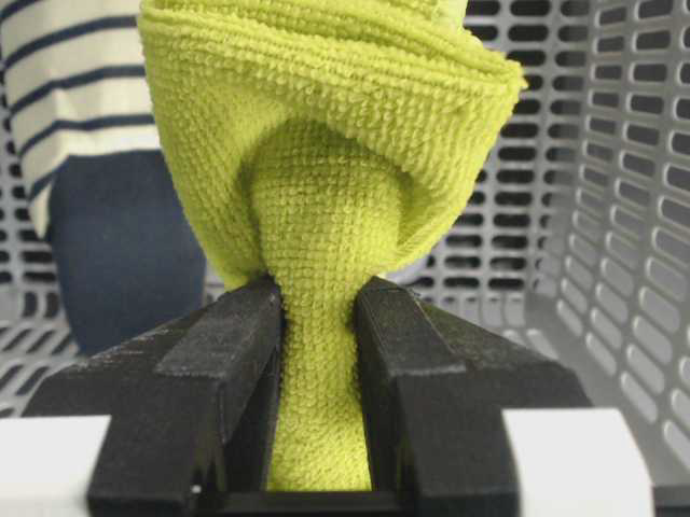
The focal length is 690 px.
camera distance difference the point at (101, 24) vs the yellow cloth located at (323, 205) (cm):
12.9
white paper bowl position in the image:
Not visible
